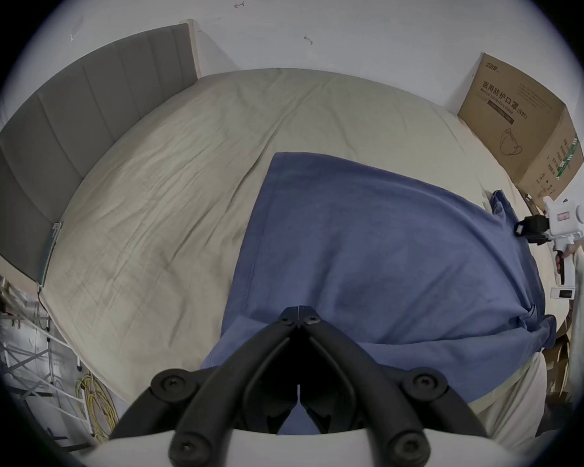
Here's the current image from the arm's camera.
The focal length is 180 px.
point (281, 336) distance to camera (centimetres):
8
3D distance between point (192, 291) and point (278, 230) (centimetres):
11
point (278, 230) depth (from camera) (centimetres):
20
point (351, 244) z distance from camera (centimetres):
20
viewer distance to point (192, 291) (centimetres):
16
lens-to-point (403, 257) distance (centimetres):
19
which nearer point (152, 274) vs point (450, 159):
point (152, 274)
